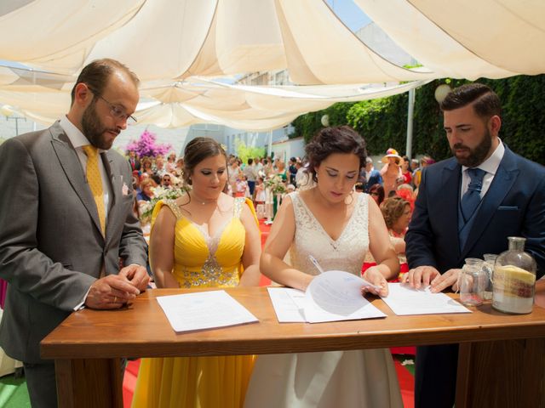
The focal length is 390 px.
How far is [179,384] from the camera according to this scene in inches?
74.7

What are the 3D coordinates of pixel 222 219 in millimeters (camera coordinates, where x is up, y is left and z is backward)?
(-105, 330, -2584)

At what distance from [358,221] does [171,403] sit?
1341mm

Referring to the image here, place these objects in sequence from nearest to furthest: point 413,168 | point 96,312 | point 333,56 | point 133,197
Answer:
point 96,312, point 133,197, point 333,56, point 413,168

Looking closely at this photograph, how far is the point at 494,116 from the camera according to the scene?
2.09 m

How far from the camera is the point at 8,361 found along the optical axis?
10.6 ft

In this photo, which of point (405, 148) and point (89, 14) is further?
point (405, 148)

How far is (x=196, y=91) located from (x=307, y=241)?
18.9 feet

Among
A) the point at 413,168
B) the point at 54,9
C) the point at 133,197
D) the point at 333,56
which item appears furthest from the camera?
the point at 413,168

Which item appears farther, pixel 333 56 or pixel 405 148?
pixel 405 148

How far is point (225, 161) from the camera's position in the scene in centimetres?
269

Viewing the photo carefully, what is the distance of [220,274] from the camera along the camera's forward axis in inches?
98.4

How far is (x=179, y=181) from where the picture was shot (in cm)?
633

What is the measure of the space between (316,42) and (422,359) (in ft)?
12.2

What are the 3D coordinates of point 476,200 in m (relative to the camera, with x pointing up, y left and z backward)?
(0.02, -1.09, -2.08)

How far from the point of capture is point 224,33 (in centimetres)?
499

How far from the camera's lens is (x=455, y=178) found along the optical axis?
2188 mm

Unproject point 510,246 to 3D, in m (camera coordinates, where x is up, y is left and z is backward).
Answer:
(-0.16, -0.89, -1.46)

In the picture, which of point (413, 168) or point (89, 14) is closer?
point (89, 14)

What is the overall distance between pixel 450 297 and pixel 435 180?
0.82m

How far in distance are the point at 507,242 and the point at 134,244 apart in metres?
1.93

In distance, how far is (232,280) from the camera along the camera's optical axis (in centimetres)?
254

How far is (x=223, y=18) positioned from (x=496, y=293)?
444cm
